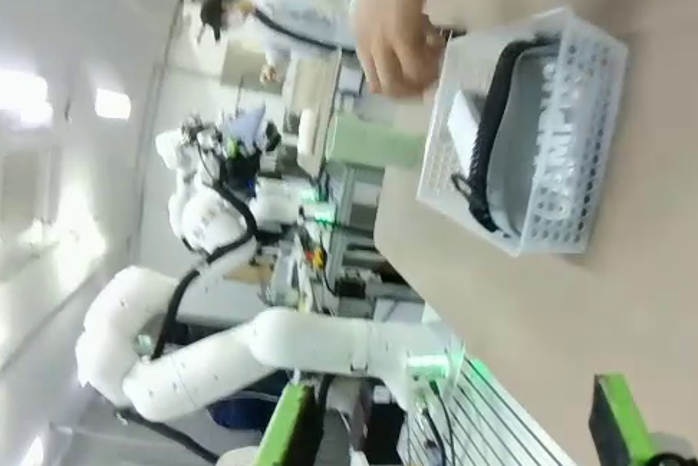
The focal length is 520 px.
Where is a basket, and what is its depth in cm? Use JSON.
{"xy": [579, 134], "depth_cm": 42.0}
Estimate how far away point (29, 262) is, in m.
2.431
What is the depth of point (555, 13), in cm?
41.0
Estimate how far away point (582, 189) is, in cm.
43.5
